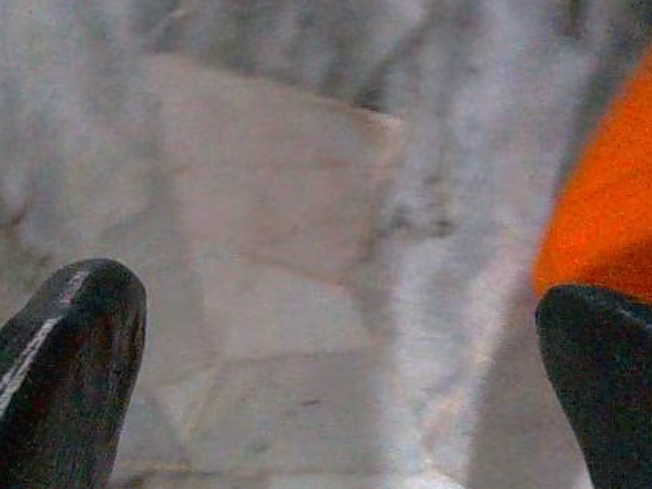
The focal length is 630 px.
Question: Given the surface at (470, 393) and the surface at (14, 426), return the one closer to the camera.
Answer: The surface at (14, 426)

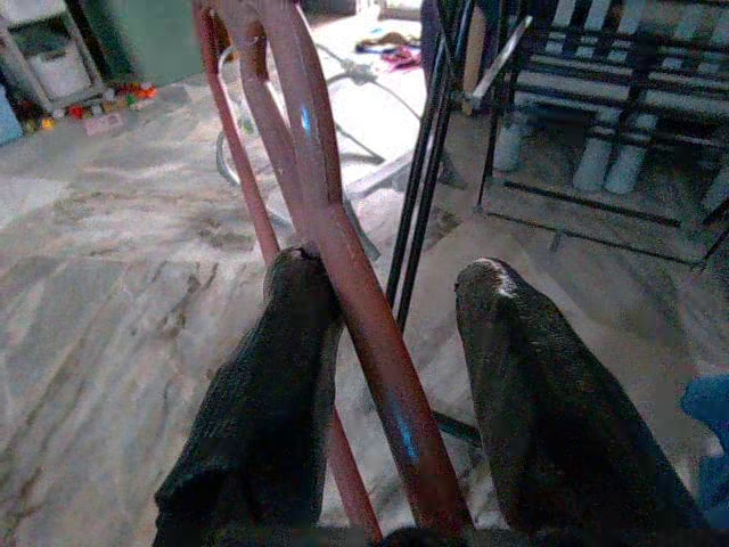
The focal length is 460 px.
Question: Given the surface at (344, 262) and the surface at (70, 286), return the one closer to the camera.
Answer: The surface at (344, 262)

